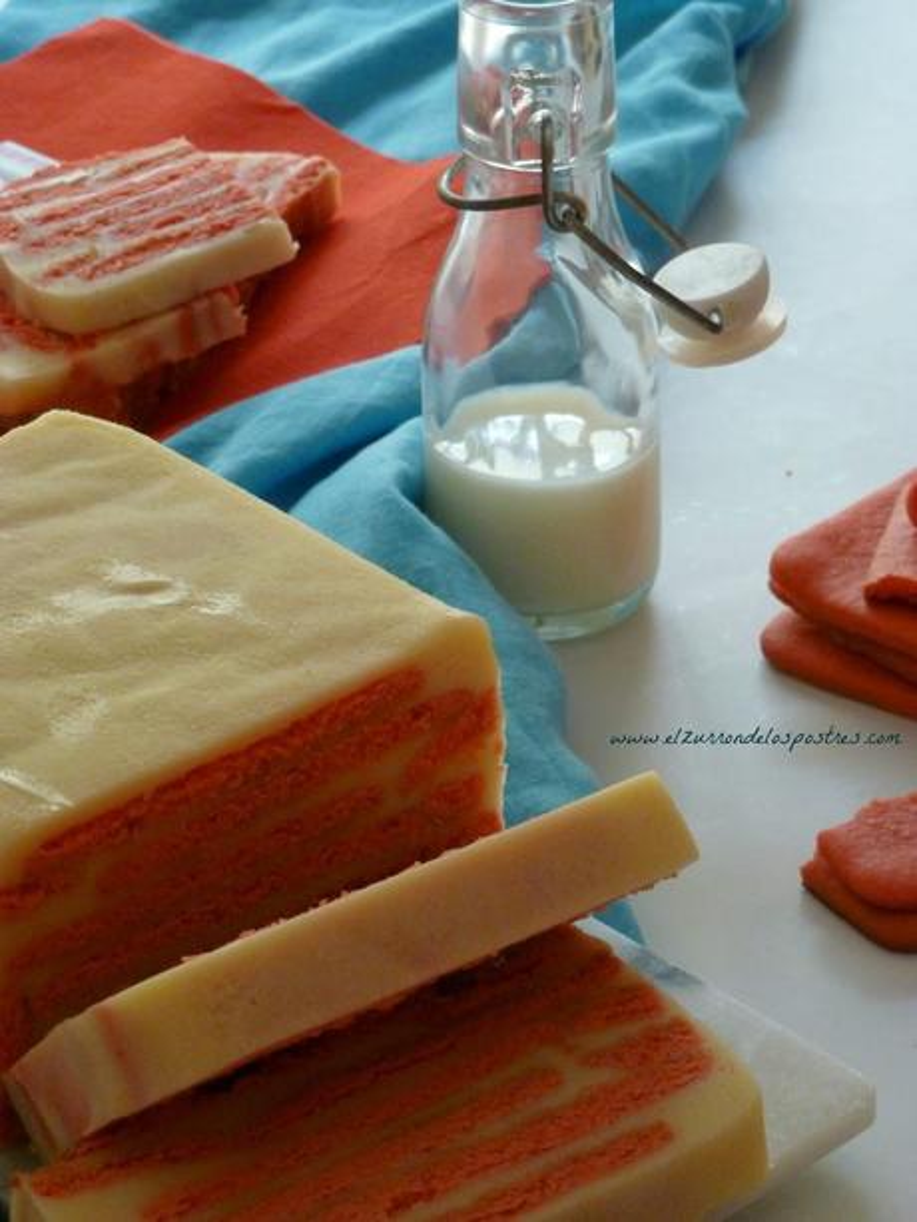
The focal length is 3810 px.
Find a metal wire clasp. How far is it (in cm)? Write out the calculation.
Location: (577, 224)
Edges: (459, 158), (722, 319)
Size in the image = √((722 − 459)² + (319 − 158)²) = 308 px
Actual size ≈ 7.0 cm
Depth = focal length × actual size / size in the image = 3810 × 7.0 / 308 = 86.6 cm
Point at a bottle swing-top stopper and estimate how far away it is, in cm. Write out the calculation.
Location: (682, 286)
Edges: (459, 158), (778, 337)
Size in the image = √((778 − 459)² + (337 − 158)²) = 366 px
Actual size ≈ 8.2 cm
Depth = focal length × actual size / size in the image = 3810 × 8.2 / 366 = 85.4 cm
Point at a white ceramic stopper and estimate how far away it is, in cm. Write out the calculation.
Location: (724, 298)
Edges: (700, 363), (740, 242)
Size in the image = √((740 − 700)² + (363 − 242)²) = 127 px
Actual size ≈ 2.9 cm
Depth = focal length × actual size / size in the image = 3810 × 2.9 / 127 = 87.0 cm
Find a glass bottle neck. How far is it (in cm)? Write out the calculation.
Location: (563, 178)
Edges: (465, 178), (616, 204)
Size in the image = √((616 − 465)² + (204 − 178)²) = 153 px
Actual size ≈ 3.5 cm
Depth = focal length × actual size / size in the image = 3810 × 3.5 / 153 = 87.2 cm
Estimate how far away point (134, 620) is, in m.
0.774
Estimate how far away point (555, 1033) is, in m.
0.741
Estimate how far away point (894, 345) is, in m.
1.022
